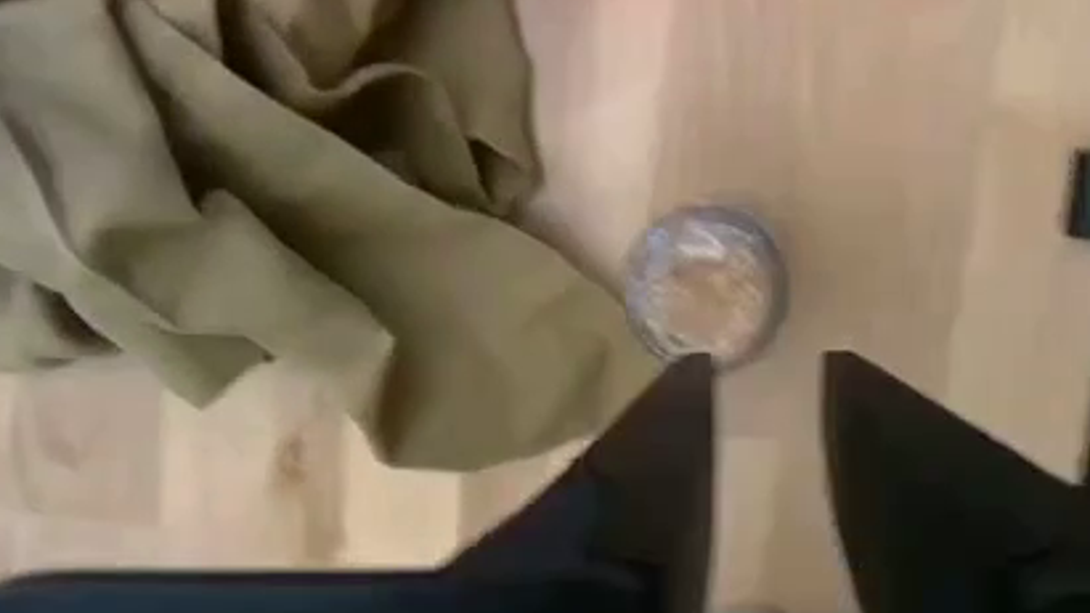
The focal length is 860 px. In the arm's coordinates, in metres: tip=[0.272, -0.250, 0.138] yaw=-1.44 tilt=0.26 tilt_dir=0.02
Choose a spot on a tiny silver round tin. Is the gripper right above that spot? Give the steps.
Tiny silver round tin: at (704, 279)
Going straight down, the gripper lands at: (710, 299)
Offset right in the picture ~ -0.001 m
Offset up in the picture ~ 0.004 m
Picture right, in the arm's axes = (cos(yaw), sin(yaw)) = (cos(-1.44), sin(-1.44)) = (0.130, -0.991)
Picture up, in the arm's axes = (-sin(yaw), cos(yaw)) = (0.991, 0.130)
Move = offset right * picture right + offset up * picture up = -0.001 * (0.130, -0.991) + 0.004 * (0.991, 0.130) = (0.004, 0.002) m
New position = tip + move = (0.272, -0.250) + (0.004, 0.002) = (0.276, -0.248) m
Length of the move = sqrt(0.004**2 + 0.002**2) = 0.004 m
Lined up (within 0.02 m)? 0.004 < 0.02, so yes
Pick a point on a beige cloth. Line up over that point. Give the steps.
Beige cloth: at (192, 160)
Going straight down, the gripper lands at: (710, 299)
Offset right in the picture ~ -0.111 m
Offset up in the picture ~ 0.032 m
Picture right, in the arm's axes = (cos(yaw), sin(yaw)) = (cos(-1.44), sin(-1.44)) = (0.130, -0.991)
Picture up, in the arm's axes = (-sin(yaw), cos(yaw)) = (0.991, 0.130)
Move = offset right * picture right + offset up * picture up = -0.111 * (0.130, -0.991) + 0.032 * (0.991, 0.130) = (0.017, 0.114) m
New position = tip + move = (0.272, -0.250) + (0.017, 0.114) = (0.289, -0.136) m
Length of the move = sqrt(0.017**2 + 0.114**2) = 0.115 m
Lined up before moving (within 0.02 m)? 0.115 >= 0.02, so no
